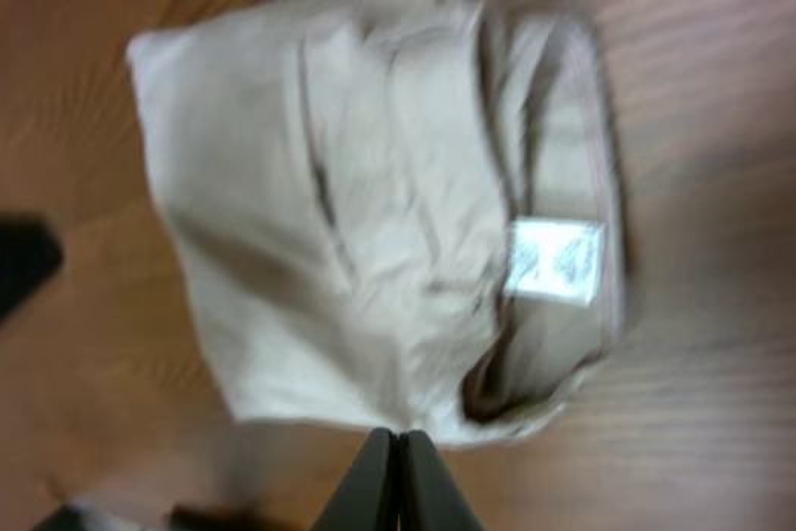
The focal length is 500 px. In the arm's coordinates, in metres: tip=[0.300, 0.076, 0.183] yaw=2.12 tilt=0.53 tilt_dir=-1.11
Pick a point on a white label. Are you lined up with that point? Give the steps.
White label: at (556, 245)
Where the gripper would land: (580, 232)
Gap right in the image ≈ -0.011 m
Gap up in the image ≈ -0.008 m
Image right, in the arm's axes = (cos(yaw), sin(yaw)) = (cos(2.12), sin(2.12)) = (-0.522, 0.853)
Image up, in the arm's axes = (-sin(yaw), cos(yaw)) = (-0.853, -0.522)
Move = gap right · image right + gap up · image up = -0.011 · (-0.522, 0.853) + (-0.008) · (-0.853, -0.522) = (0.013, -0.005) m
Goal = tip + move = (0.300, 0.076) + (0.013, -0.005) = (0.313, 0.071) m
Distance to move = √(0.013² + (-0.005)²) = 0.014 m
Lined up (within 0.02 m)? 0.014 < 0.02, so yes
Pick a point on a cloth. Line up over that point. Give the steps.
Cloth: at (368, 127)
Where the gripper would land: (580, 232)
Gap right in the image ≈ -0.112 m
Gap up in the image ≈ 0.041 m
Image right, in the arm's axes = (cos(yaw), sin(yaw)) = (cos(2.12), sin(2.12)) = (-0.522, 0.853)
Image up, in the arm's axes = (-sin(yaw), cos(yaw)) = (-0.853, -0.522)
Move = gap right · image right + gap up · image up = -0.112 · (-0.522, 0.853) + 0.041 · (-0.853, -0.522) = (0.023, -0.117) m
Goal = tip + move = (0.300, 0.076) + (0.023, -0.117) = (0.323, -0.041) m
Distance to move = √(0.023² + (-0.117)²) = 0.119 m
Lined up to begin with (within 0.02 m)? 0.119 ≥ 0.02, so no
